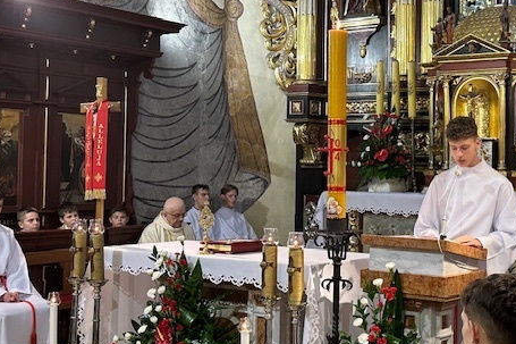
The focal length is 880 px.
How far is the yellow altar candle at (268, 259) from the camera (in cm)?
490.2
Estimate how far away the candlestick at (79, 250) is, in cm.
569.1
